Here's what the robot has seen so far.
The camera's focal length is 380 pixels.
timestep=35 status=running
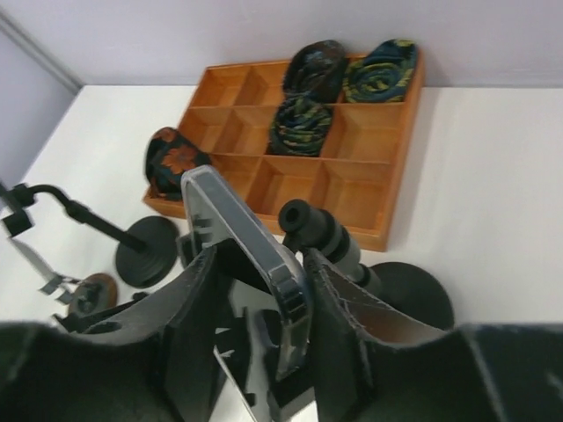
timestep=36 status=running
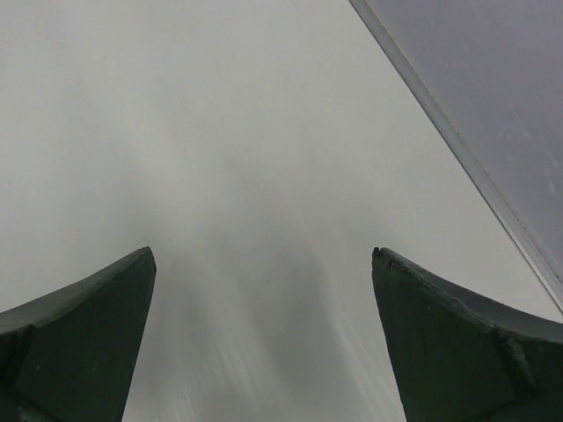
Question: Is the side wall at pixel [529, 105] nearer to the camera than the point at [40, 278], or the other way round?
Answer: the point at [40, 278]

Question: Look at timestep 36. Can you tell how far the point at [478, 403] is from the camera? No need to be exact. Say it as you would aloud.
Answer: eight centimetres

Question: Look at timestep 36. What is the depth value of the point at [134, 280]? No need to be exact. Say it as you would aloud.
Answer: twelve centimetres

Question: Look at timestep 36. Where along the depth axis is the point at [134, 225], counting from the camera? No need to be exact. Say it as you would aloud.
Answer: eighteen centimetres

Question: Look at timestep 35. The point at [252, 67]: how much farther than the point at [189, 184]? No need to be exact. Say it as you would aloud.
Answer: forty-seven centimetres

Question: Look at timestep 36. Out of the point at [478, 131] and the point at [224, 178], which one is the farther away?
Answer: the point at [478, 131]

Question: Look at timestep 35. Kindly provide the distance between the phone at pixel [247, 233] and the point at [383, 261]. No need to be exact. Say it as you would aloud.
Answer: thirty-three centimetres

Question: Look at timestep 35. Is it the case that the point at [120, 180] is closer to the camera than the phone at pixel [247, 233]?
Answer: no

